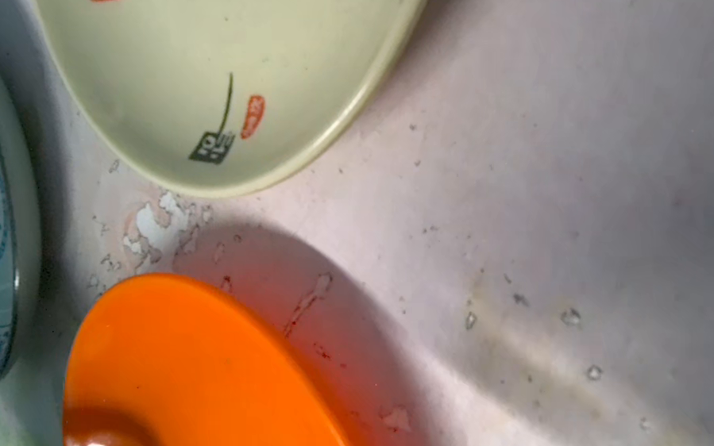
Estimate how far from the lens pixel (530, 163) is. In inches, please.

approx. 3.9 in

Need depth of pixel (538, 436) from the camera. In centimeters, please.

approx. 10.6 cm

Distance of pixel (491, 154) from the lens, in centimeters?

approx. 10.4 cm

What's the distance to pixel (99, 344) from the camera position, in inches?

approx. 7.5 in

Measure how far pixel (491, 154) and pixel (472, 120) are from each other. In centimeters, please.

approx. 0.8 cm

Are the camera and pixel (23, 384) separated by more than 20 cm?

yes

